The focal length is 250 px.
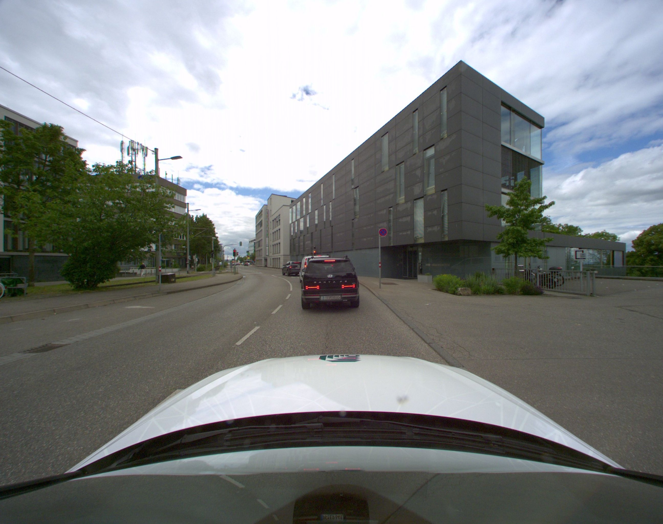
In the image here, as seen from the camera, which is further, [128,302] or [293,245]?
[293,245]

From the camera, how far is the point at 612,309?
7.73 m

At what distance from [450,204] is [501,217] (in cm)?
345

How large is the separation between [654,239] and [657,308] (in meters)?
58.8

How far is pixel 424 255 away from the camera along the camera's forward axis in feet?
69.4

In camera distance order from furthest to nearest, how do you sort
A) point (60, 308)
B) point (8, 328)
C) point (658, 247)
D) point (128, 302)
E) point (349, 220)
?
point (658, 247) → point (349, 220) → point (128, 302) → point (60, 308) → point (8, 328)

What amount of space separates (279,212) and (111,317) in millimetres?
54887

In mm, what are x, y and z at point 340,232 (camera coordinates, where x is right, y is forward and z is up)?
(482, 29472, 3311)

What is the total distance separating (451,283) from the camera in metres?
11.2

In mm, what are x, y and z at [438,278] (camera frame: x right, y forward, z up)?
(5025, 12176, -867)

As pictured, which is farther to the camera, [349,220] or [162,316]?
[349,220]

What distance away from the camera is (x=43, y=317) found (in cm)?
728

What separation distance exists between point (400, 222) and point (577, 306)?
1263 cm

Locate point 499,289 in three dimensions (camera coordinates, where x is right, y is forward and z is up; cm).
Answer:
(775, 1178, -137)

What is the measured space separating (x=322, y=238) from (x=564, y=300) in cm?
2774

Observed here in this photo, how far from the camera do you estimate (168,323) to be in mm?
6666

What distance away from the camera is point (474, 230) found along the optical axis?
15.1 m

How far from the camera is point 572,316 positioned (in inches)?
255

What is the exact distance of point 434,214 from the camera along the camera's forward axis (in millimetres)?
16317

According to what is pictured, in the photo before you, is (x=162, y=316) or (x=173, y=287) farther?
(x=173, y=287)

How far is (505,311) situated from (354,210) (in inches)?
815

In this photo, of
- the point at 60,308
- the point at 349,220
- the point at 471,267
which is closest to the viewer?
the point at 60,308

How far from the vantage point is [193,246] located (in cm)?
5595
